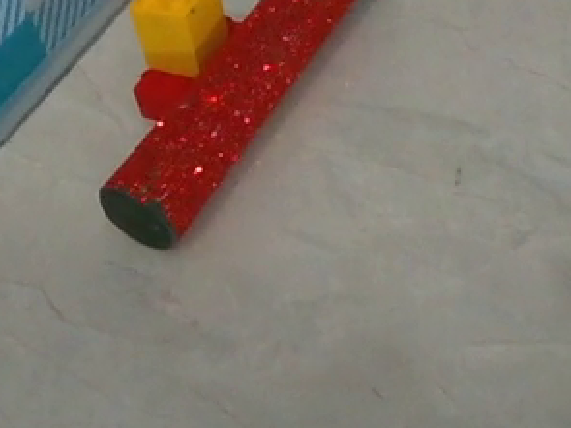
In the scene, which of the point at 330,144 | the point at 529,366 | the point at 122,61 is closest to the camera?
the point at 529,366

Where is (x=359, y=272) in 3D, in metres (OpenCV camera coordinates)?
(0.030, 0.023, 0.308)

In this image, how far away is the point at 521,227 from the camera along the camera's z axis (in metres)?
0.311

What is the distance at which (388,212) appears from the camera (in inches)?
12.78

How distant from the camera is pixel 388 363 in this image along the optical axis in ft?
0.923

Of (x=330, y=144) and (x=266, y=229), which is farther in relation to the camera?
(x=330, y=144)

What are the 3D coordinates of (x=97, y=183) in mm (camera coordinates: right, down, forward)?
(-89, -15, 360)

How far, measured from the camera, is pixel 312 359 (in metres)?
0.287

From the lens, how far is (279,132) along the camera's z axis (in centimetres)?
36.4

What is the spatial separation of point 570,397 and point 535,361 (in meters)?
0.017

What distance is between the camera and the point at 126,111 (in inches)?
15.37

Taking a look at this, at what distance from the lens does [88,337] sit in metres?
0.306

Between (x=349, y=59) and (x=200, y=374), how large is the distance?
0.610ft

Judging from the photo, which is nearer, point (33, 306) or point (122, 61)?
point (33, 306)

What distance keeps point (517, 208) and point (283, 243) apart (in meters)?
0.099

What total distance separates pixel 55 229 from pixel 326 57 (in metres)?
0.161

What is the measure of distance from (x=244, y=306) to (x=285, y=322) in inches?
0.72

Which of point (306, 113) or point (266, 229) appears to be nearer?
point (266, 229)

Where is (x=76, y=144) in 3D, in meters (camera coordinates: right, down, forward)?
(-0.104, -0.035, 0.379)

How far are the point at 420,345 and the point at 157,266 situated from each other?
115 mm

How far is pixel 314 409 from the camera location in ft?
0.898

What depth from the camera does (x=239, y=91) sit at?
337 millimetres

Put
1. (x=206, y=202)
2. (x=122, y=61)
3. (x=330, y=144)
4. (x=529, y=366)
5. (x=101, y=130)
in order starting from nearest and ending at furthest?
(x=529, y=366) → (x=206, y=202) → (x=330, y=144) → (x=101, y=130) → (x=122, y=61)
